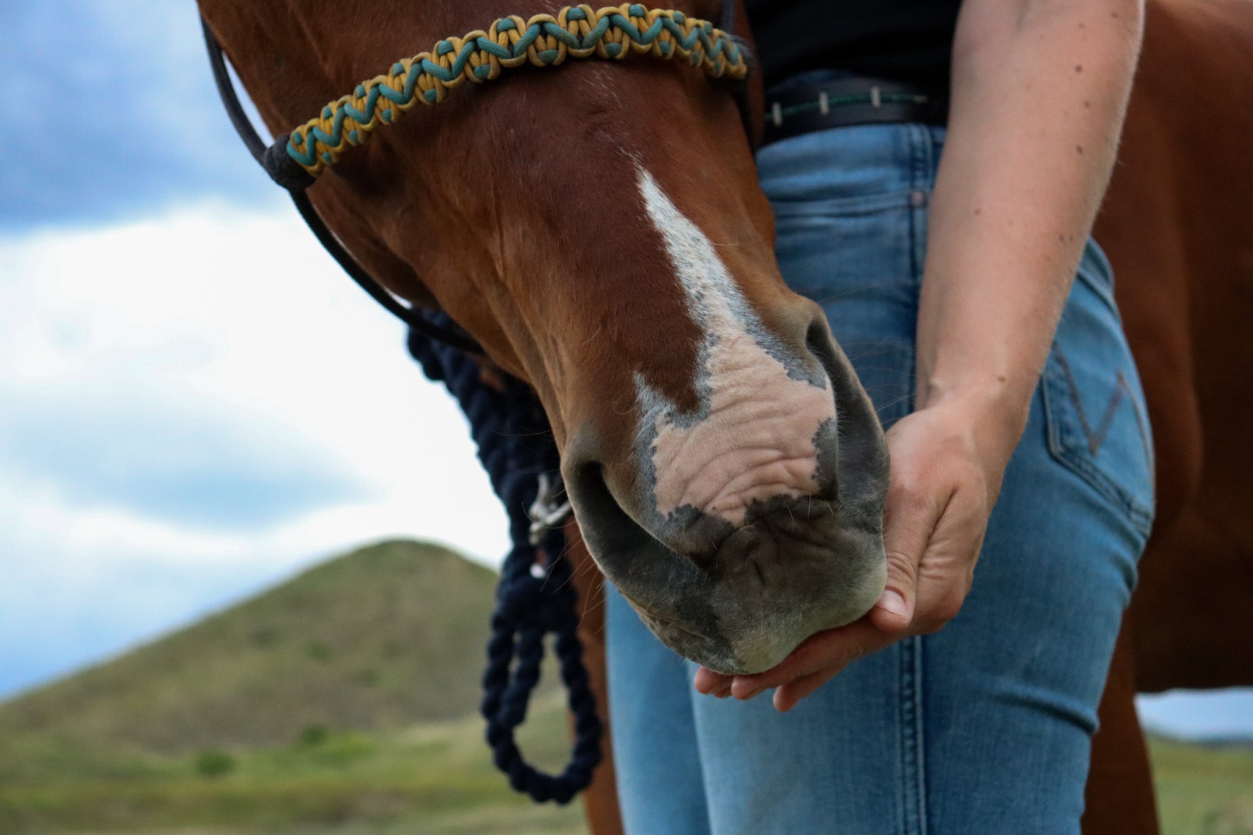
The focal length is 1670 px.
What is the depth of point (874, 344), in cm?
79.3
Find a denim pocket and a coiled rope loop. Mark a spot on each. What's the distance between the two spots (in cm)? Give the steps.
Denim pocket: at (1098, 400), depth ≈ 81.7 cm
Coiled rope loop: at (521, 585), depth ≈ 96.1 cm
Difference in the image plane ≈ 30.9 cm
Depth difference = 96.1 − 81.7 = 14.4 cm
Total distance = √(difference in the image plane² + depth difference²) = √(30.9² + 14.4²) = 34.1 cm
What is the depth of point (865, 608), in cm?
64.9
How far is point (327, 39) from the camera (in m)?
0.753
